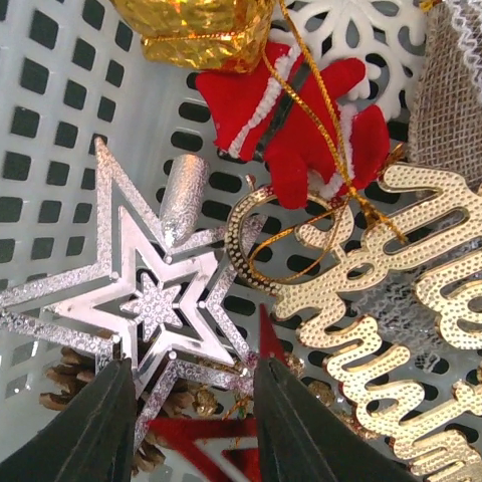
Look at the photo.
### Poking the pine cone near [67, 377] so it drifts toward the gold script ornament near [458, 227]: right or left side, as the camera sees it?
left

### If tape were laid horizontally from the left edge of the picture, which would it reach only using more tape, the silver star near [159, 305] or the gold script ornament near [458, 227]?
the gold script ornament

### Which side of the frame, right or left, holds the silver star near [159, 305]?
left

